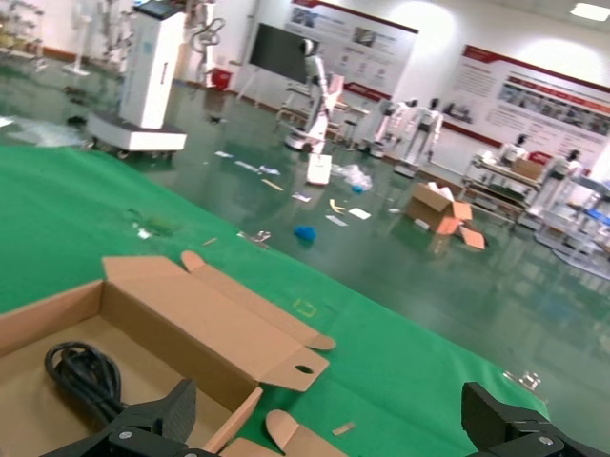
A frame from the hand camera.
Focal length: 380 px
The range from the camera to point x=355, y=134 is 6.61 m.
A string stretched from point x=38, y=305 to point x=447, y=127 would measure 6.43 m.
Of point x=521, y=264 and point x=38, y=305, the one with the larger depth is point x=521, y=264.
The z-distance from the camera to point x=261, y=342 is 0.50 m.
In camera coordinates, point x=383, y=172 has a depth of 6.09 m.
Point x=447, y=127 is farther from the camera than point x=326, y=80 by 0.88 m.
